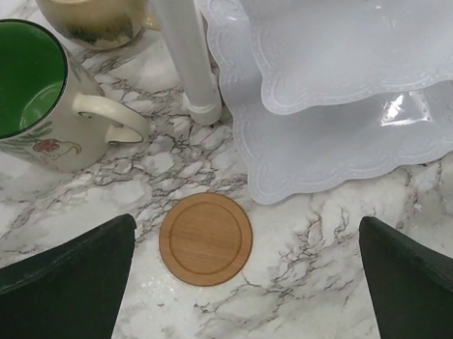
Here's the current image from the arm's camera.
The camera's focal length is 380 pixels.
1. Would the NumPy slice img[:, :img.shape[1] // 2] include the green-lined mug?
yes
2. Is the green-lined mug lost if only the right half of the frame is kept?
yes
